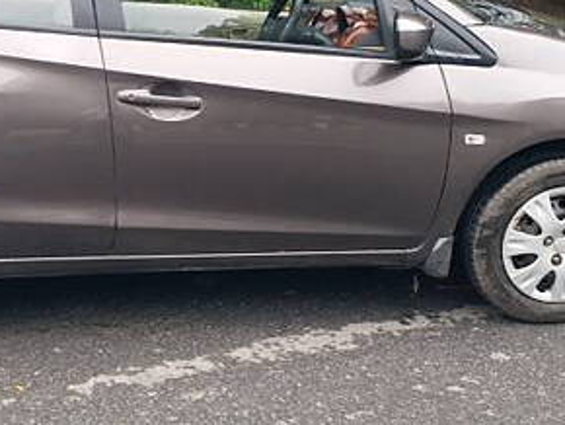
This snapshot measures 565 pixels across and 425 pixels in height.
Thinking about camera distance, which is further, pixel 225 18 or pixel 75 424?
pixel 225 18

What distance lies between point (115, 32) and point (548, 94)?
1.58 meters

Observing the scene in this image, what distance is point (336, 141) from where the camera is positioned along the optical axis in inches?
147

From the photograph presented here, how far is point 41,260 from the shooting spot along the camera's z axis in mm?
3682

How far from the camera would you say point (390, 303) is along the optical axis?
425 centimetres

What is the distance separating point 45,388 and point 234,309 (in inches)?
37.5

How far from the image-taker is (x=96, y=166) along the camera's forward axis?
3582 millimetres

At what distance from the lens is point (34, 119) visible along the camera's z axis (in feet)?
11.4

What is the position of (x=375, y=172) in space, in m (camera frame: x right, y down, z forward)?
(0.33, -0.15, 3.81)

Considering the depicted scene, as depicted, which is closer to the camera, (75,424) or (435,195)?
(75,424)

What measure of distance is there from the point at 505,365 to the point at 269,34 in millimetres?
1469

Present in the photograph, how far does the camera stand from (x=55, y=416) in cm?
325

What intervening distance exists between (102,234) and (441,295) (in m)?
1.47

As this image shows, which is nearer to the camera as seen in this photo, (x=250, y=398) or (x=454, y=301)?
(x=250, y=398)

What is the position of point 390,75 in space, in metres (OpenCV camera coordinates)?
(0.39, -0.49, 3.77)

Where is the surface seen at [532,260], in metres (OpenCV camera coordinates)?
(0.93, 0.17, 4.02)

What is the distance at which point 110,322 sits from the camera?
3965mm

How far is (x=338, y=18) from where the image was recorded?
4.06 metres

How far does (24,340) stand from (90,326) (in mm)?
264

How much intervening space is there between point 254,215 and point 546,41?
1.29 metres

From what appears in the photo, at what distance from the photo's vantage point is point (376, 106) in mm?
3743
